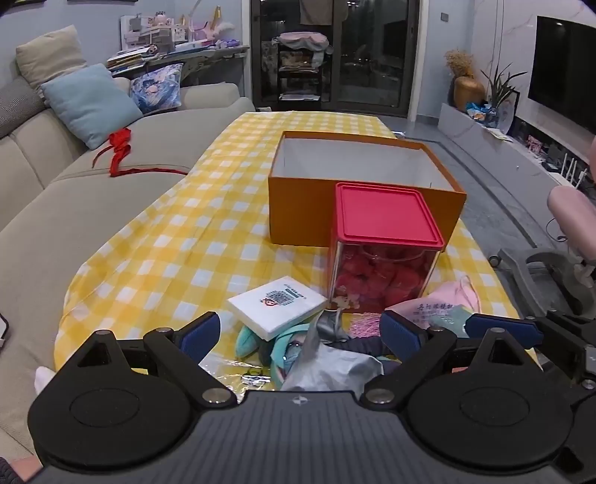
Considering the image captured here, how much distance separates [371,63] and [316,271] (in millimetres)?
2766

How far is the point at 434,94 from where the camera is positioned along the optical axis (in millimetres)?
2270

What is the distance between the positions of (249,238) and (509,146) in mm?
1875

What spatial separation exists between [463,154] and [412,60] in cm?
118.1

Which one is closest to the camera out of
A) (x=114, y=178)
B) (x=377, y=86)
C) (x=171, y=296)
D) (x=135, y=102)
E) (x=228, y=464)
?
(x=228, y=464)

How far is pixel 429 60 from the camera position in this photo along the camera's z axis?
6.716 feet

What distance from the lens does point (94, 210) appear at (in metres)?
0.493

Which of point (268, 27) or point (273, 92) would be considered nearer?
point (268, 27)

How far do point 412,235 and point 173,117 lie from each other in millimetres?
1173

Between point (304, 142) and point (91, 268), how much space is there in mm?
438

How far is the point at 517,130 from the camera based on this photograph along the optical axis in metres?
1.496

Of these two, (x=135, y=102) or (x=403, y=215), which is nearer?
(x=403, y=215)

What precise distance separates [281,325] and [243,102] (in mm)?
1394

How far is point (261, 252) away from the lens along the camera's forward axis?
1.335 ft

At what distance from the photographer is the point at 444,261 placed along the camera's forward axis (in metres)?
0.397

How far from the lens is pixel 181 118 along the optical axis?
1009 mm

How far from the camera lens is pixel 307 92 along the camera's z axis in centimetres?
245.3

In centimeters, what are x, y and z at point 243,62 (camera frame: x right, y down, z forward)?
(-52.7, -174.1, 215.6)

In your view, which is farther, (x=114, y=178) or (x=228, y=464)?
(x=114, y=178)

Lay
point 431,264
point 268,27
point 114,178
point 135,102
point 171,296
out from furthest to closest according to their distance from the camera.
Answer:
point 268,27 > point 135,102 > point 114,178 > point 171,296 > point 431,264

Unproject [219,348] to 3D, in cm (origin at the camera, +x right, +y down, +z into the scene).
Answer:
(-8.8, 11.2, 28.7)

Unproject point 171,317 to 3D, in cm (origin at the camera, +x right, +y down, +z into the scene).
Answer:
(-15.7, 8.6, 31.1)

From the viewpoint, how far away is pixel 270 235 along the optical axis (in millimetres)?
412
